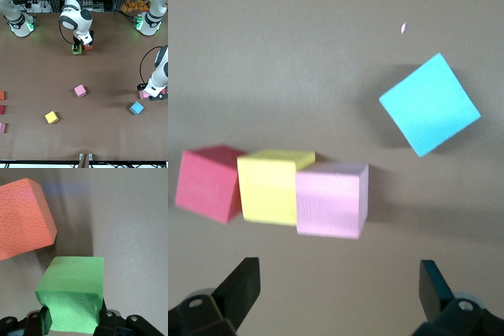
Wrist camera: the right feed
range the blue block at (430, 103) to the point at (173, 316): 0.207 meters
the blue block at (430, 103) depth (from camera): 0.216 meters
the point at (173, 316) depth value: 0.107 meters
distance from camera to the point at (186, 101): 0.330 meters
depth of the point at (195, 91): 0.325 meters
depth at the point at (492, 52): 0.248 meters
